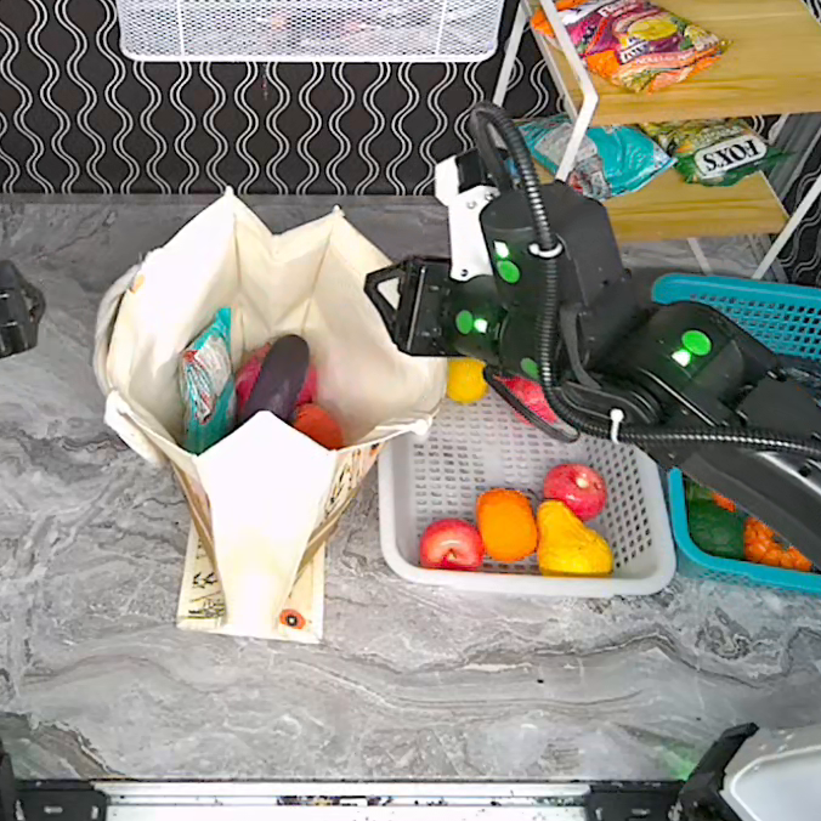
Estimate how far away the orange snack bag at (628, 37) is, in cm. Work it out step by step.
True size ≈ 14.9 cm
Edge pixels: (560, 0), (696, 74)
Apparent size = √((696 − 560)² + (74 − 0)²) = 155 px
Focal length ≈ 910 px
Depth = focal length × true size / apparent size = 910 × 14.9 / 155 = 87.5 cm
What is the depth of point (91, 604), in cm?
88.4
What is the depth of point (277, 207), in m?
1.260
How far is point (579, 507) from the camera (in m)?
0.895
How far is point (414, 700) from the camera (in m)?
0.833
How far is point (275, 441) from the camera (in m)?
0.688
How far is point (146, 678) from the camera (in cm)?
84.4
